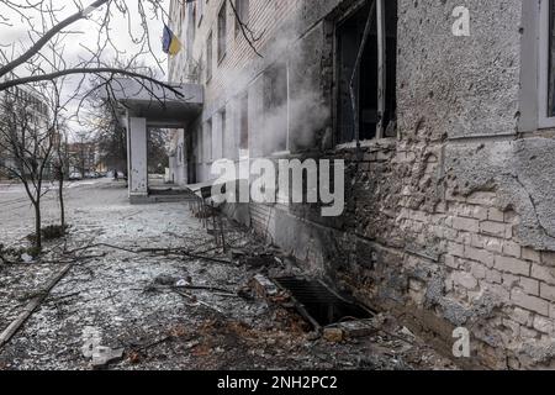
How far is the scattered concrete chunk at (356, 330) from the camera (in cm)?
322.3
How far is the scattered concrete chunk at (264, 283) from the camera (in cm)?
428.9
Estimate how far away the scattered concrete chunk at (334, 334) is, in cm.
313.1
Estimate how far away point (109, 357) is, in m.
2.89
